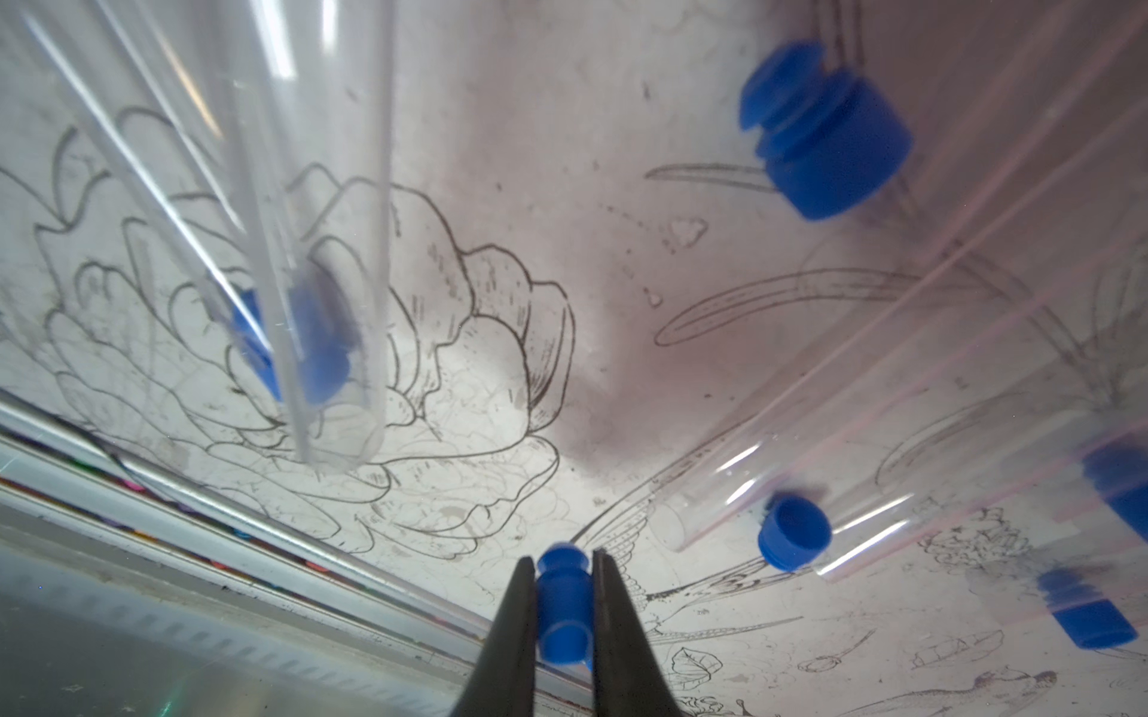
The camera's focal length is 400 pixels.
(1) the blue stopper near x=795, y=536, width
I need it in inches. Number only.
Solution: 0.8
